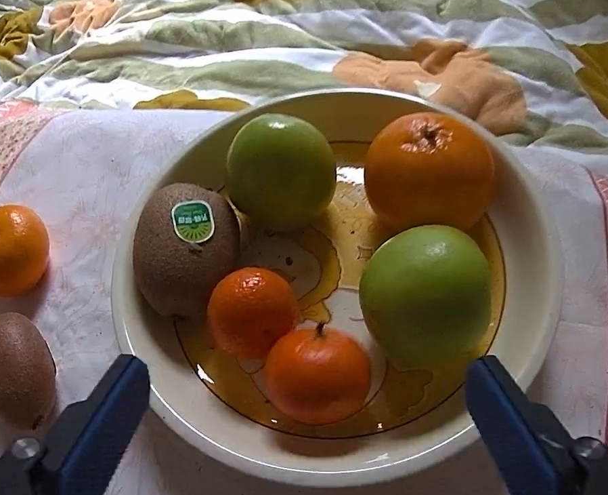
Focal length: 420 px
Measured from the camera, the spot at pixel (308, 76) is 56.0 cm away.
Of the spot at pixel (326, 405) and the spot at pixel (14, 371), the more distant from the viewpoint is the spot at pixel (14, 371).
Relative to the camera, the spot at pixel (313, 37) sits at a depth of 63.6 cm.
